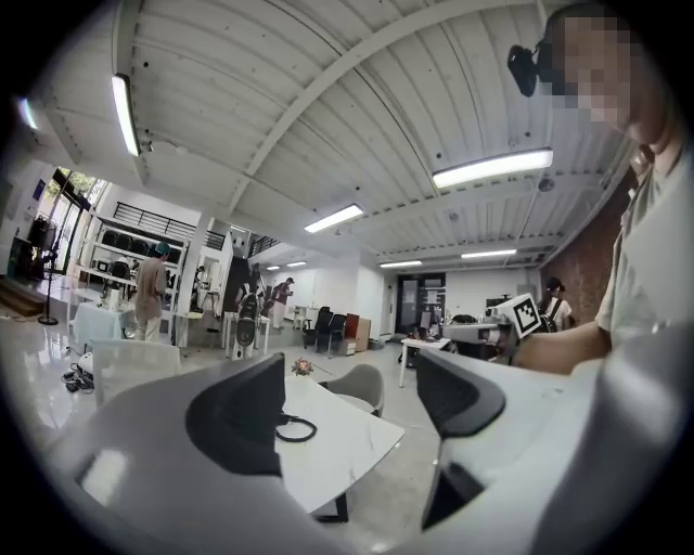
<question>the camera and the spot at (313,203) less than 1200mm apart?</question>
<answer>no</answer>
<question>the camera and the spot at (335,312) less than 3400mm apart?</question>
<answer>no</answer>
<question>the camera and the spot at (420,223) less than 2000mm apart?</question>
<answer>no</answer>
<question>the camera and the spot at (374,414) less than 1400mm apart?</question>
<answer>yes</answer>
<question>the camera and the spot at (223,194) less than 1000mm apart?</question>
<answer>no</answer>
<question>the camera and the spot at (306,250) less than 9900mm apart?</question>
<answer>yes</answer>
